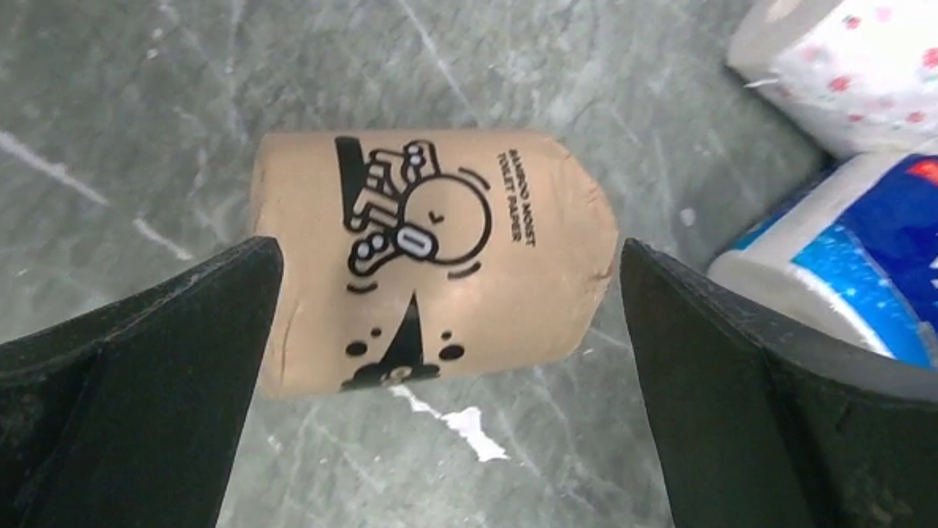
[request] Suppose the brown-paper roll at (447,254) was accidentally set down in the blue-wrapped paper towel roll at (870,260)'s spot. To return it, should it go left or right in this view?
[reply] Left.
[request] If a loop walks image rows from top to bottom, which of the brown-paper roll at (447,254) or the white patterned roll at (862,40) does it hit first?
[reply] The white patterned roll.
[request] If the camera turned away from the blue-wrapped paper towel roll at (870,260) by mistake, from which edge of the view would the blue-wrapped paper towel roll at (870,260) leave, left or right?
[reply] Right.
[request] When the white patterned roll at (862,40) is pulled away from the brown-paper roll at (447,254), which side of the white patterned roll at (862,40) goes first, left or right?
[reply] Right.
